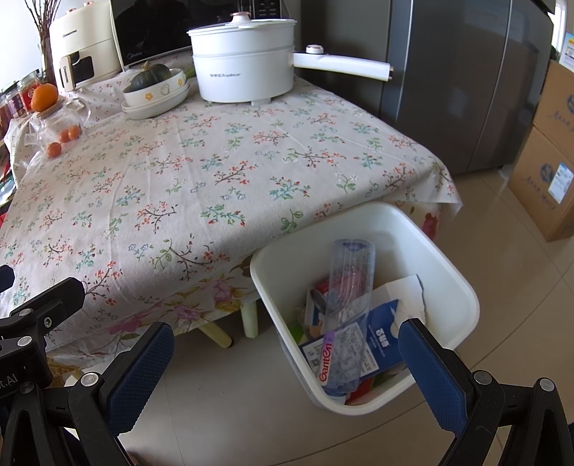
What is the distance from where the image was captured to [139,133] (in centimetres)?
43.9

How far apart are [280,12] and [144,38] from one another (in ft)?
1.196

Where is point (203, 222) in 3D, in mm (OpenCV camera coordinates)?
(-86, -20, 261)

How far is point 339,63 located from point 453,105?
36.6 centimetres

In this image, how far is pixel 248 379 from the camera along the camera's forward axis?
1.683 feet

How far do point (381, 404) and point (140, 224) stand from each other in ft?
0.999

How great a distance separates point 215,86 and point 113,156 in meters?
0.237

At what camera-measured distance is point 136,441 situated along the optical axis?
0.375m

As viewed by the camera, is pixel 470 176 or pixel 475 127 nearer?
pixel 475 127

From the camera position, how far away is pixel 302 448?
16.29 inches

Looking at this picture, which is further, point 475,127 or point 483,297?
point 475,127

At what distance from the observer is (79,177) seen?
0.350m

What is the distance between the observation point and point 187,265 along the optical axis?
0.244 m

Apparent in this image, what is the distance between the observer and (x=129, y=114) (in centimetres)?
46.9

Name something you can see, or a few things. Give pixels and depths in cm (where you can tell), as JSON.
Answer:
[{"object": "white trash bin", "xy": [448, 272], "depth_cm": 29.6}, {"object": "clear plastic bottle", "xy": [349, 305]}, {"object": "blue packet", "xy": [380, 340], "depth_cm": 35.0}]

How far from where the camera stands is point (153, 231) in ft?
0.837

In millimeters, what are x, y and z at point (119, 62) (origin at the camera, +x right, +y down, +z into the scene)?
(-482, -511, 518)

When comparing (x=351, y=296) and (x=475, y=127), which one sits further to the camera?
(x=475, y=127)
